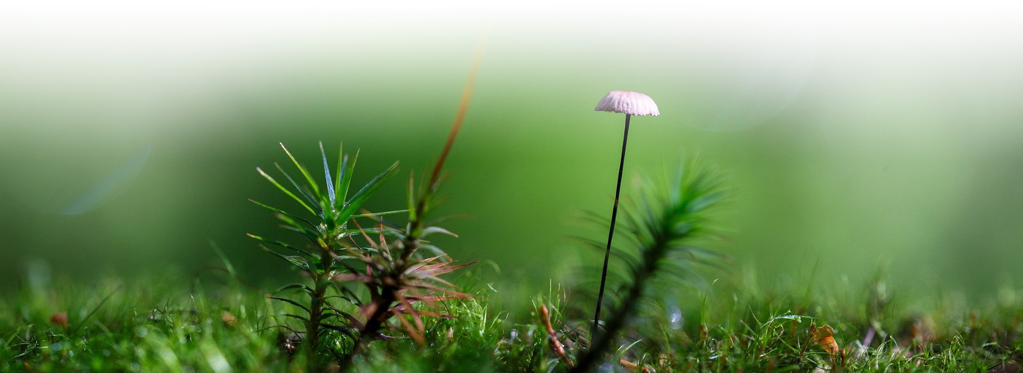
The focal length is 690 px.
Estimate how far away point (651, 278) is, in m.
0.093
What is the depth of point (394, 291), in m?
0.097
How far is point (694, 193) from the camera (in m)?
0.088
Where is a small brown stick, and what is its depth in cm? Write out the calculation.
Position in the image: (555, 338)
Edges: (540, 306), (569, 368)
Size in the image = √((569 - 540)² + (368 - 306)²) = 68 px
Actual size ≈ 1.1 cm
Distance = focal length × actual size / size in the image = 690 × 1.1 / 68 = 11.2 cm
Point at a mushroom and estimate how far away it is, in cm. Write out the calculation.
Position in the image: (628, 110)
Edges: (591, 338), (630, 91)
Size in the image = √((630 - 591)² + (338 - 91)²) = 250 px
Actual size ≈ 3.9 cm
Distance = focal length × actual size / size in the image = 690 × 3.9 / 250 = 10.8 cm
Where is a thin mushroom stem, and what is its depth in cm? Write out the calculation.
Position in the image: (610, 230)
Edges: (593, 338), (630, 115)
Size in the image = √((630 - 593)² + (338 - 115)²) = 226 px
Actual size ≈ 3.6 cm
Distance = focal length × actual size / size in the image = 690 × 3.6 / 226 = 11.0 cm
